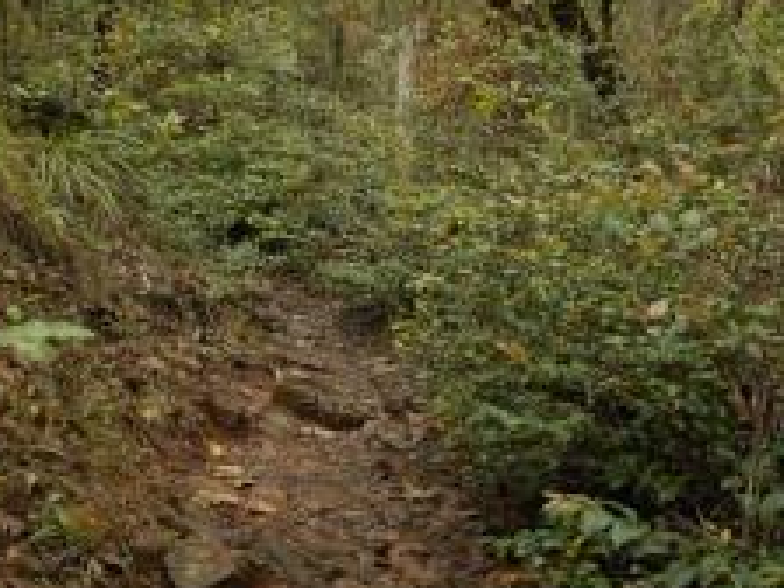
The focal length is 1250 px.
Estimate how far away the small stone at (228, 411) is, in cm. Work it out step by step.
Endpoints: (199, 402), (250, 427)
Real span ≈ 27.1 cm
Apparent span = √((250 - 199)² + (427 - 402)²) = 57 px
Distance from the camera = focal length · real span / apparent span = 1250 · 27.1 / 57 = 594.3 cm
